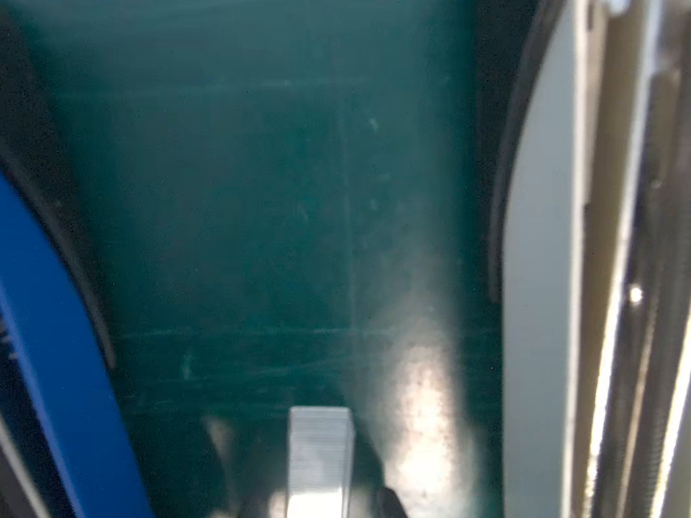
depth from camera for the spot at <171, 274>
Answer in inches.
3.3 inches

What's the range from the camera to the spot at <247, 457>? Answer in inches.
3.7 inches

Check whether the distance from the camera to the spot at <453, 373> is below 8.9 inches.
yes

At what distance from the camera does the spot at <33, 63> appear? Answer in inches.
2.9 inches

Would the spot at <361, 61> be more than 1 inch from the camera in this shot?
yes

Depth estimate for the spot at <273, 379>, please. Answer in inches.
3.6 inches

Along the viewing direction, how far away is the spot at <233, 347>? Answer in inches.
3.5 inches

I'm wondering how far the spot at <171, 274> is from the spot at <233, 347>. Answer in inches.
0.7 inches

